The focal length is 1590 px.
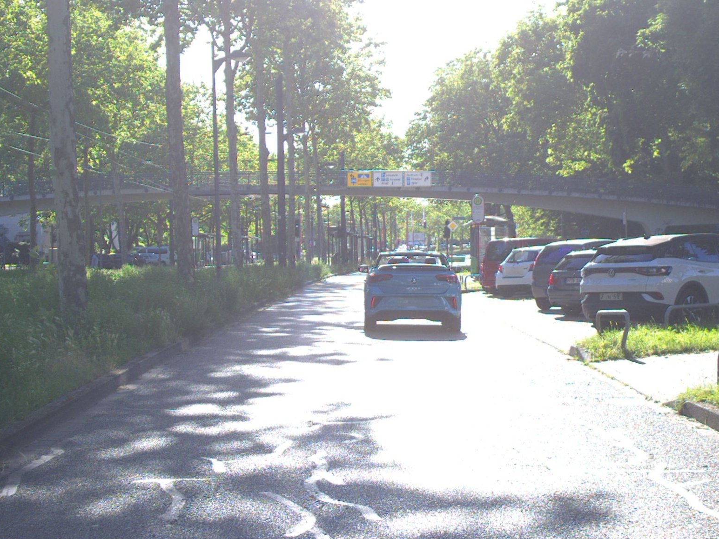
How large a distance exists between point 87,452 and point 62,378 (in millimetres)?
3732

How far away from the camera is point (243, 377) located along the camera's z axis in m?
18.4

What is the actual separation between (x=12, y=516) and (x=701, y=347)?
13.5 meters

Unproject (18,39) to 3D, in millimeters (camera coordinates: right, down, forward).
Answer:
(-11797, -7894, 55190)

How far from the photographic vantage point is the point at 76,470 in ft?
35.4

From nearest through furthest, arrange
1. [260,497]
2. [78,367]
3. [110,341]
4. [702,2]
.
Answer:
[260,497] → [78,367] → [110,341] → [702,2]

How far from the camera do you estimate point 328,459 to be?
1142 cm

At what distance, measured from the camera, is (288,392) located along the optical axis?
1651 centimetres

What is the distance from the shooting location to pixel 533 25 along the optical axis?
6999 cm

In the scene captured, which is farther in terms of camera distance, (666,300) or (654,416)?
(666,300)

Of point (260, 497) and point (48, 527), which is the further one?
point (260, 497)

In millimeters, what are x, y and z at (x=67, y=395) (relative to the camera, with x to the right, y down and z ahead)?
(-2609, 1120, 14243)

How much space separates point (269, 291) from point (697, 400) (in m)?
25.2

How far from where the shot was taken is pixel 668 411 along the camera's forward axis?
593 inches

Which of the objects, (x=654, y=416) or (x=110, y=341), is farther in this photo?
(x=110, y=341)

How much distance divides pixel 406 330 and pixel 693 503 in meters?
19.2

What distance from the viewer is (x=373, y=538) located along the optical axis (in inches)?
333

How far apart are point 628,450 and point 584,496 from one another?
2506 mm

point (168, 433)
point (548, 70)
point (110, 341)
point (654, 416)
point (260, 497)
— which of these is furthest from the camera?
point (548, 70)

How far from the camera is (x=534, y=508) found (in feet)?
30.8

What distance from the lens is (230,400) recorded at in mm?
15779

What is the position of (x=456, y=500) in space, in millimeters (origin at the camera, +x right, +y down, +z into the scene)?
(595, 1401, 9738)

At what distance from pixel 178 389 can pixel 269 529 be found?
27.5 ft
